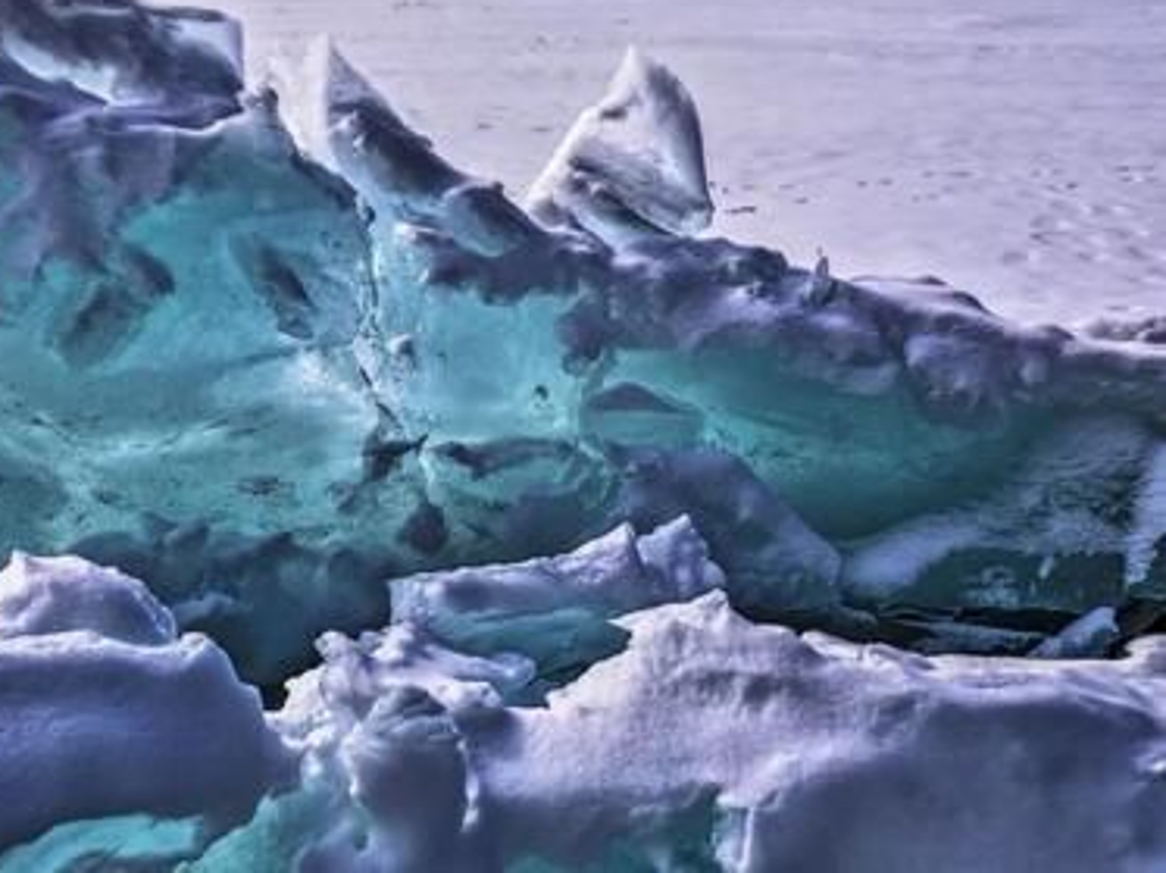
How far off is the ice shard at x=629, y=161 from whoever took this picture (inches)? 189.8 in
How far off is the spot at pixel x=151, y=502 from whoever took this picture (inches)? 170.9 in
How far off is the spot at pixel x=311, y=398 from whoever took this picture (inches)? 171.9 in
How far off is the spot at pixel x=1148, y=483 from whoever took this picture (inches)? 176.9 in
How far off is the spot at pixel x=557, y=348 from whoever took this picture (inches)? 176.5 in
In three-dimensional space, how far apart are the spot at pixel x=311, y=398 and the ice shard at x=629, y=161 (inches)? 33.4 in
